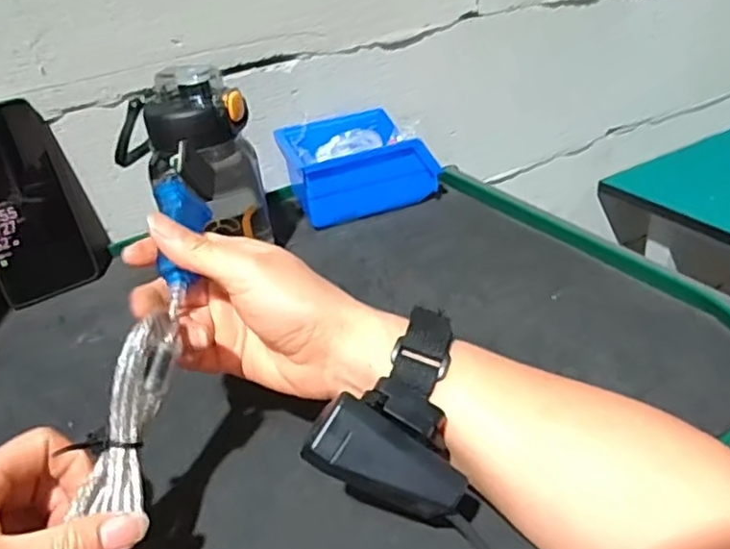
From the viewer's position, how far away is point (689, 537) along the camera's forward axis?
0.270 metres

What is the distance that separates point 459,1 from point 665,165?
0.451m

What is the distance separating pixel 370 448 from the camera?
280 mm

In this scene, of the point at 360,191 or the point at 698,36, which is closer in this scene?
the point at 360,191

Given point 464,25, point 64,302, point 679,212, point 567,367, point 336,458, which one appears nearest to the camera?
point 336,458

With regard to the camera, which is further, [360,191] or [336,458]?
[360,191]

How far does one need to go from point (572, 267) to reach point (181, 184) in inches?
12.01

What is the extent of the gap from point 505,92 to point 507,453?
58.3cm

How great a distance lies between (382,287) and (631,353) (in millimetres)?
199

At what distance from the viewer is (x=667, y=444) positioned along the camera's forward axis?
0.282 metres

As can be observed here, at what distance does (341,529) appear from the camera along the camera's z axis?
1.089 feet

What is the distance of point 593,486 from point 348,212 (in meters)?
0.379

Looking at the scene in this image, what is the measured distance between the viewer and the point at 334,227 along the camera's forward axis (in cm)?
61.7

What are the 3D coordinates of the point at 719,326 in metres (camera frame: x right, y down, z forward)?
(0.238, 0.035, 0.431)

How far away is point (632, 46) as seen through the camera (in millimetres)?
878

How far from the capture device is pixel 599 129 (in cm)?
90.9

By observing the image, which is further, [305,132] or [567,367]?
[305,132]

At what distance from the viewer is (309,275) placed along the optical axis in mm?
333

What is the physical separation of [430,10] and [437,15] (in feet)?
0.034

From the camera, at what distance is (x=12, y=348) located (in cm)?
50.5

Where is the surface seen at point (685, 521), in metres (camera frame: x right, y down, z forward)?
(0.135, 0.104, 0.271)

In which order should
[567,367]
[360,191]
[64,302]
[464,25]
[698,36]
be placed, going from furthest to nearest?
[698,36] → [464,25] → [360,191] → [64,302] → [567,367]

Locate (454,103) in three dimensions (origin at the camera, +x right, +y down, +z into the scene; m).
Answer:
(0.105, -0.199, 0.752)
